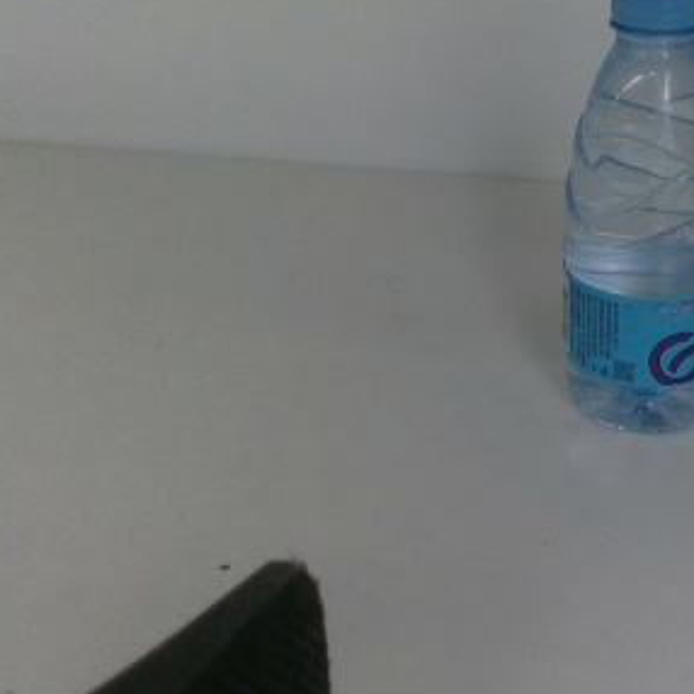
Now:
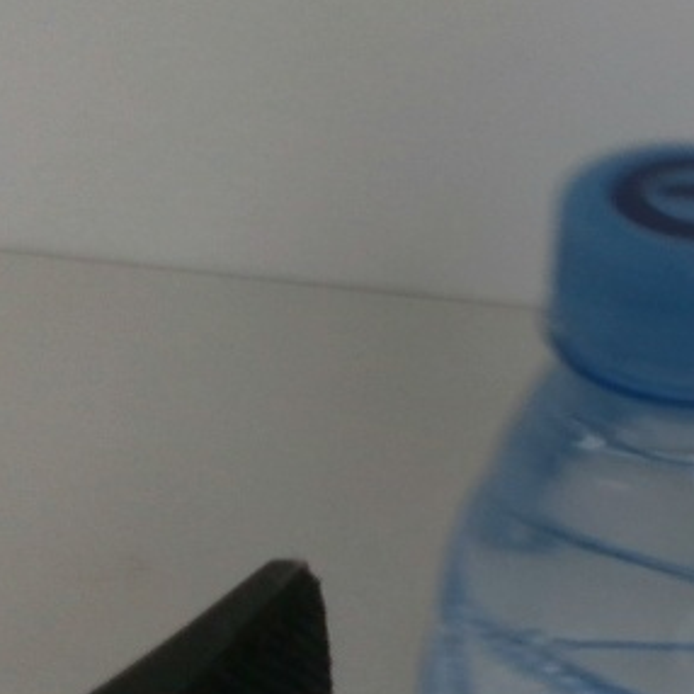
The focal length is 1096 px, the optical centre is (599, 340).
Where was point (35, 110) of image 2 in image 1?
[298, 65]
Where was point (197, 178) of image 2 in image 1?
[392, 105]
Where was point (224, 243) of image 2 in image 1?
[404, 147]
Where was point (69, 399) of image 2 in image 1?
[330, 220]
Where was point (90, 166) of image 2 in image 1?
[328, 100]
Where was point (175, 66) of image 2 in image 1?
[386, 35]
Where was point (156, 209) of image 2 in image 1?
[365, 126]
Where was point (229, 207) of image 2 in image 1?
[409, 123]
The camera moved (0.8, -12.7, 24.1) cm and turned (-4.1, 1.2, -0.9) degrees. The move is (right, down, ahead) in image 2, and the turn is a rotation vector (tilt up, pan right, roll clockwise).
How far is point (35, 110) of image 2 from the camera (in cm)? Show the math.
Match in image 1: (298, 65)
Lens distortion: small
Without the rotation = (298, 65) rotated by (4.1, -1.2, 0.9) degrees = (272, -27)
Parallax in x = 272 - 35 = 237 px
Pixels from centre = 272 - 599 = -327 px
Depth = (focal length * move right - pixels from centre * move ahead) / parallax = (1096 * 0.8 - (-327) * 24.1) / 237 = (876.8 - (-7880.7)) / 237 = 8757.5 / 237 = 37.0 cm
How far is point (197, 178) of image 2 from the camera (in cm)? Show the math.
Match in image 1: (392, 105)
Lens distortion: small
Without the rotation = (392, 105) rotated by (4.1, -1.2, 0.9) degrees = (369, 17)
Parallax in x = 369 - 197 = 172 px
Pixels from centre = 369 - 599 = -230 px
Depth = (focal length * move right - pixels from centre * move ahead) / parallax = (1096 * 0.8 - (-230) * 24.1) / 172 = (876.8 - (-5543)) / 172 = 6419.8 / 172 = 37.3 cm
